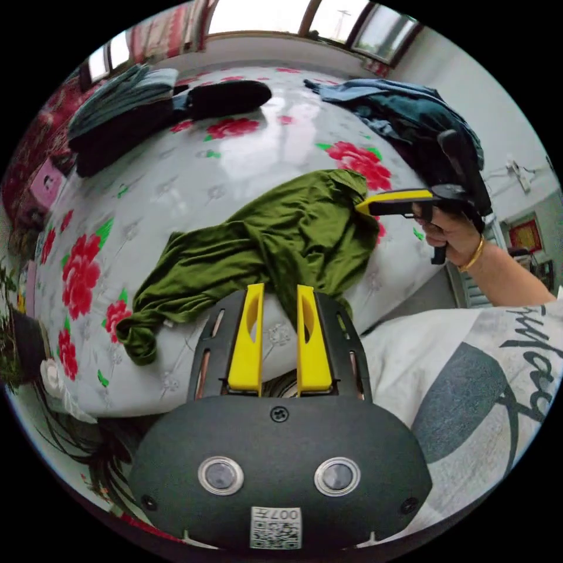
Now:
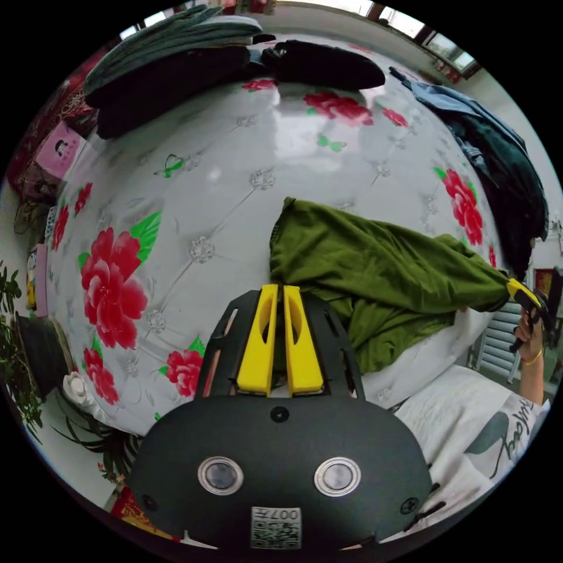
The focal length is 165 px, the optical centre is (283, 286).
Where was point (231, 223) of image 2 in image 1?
[148, 215]
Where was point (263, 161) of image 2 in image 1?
[169, 177]
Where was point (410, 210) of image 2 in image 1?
[277, 176]
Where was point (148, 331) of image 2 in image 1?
[98, 294]
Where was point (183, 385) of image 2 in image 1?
[114, 332]
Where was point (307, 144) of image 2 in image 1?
[198, 159]
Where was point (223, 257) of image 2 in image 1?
[141, 234]
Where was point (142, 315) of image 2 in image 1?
[96, 283]
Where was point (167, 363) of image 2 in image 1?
[106, 316]
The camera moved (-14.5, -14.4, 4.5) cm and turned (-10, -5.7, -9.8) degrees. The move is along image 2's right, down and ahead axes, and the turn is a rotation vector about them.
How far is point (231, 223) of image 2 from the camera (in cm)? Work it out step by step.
In image 1: (148, 215)
Lens distortion: too large to triangulate
Depth ≈ 18.4 cm
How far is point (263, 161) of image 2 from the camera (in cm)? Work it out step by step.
In image 1: (169, 177)
Lens distortion: too large to triangulate
Depth ≈ 18.6 cm
